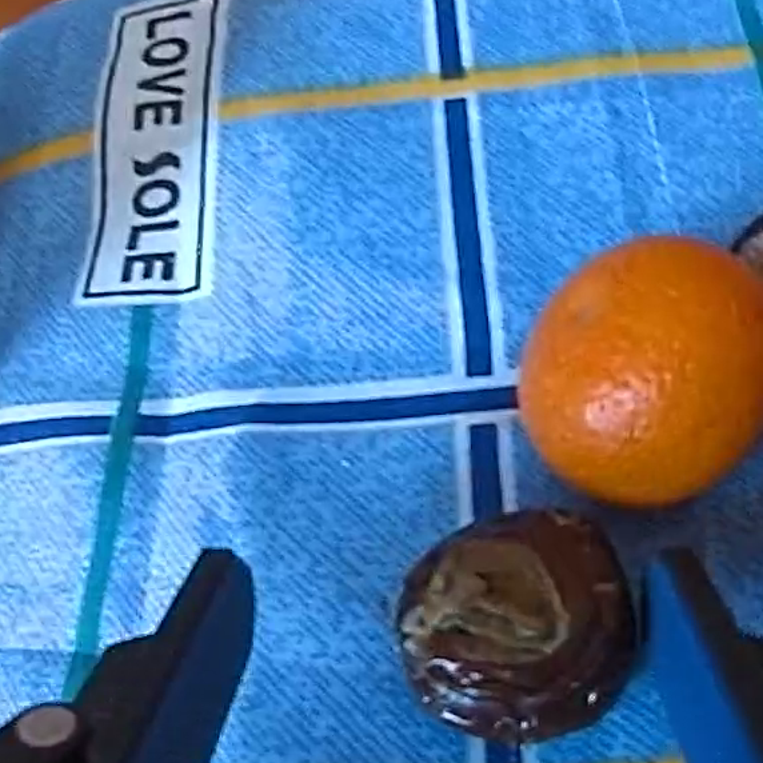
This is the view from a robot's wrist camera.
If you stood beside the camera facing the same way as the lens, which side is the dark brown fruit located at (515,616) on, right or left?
Right
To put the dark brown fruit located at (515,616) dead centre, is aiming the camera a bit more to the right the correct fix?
Yes
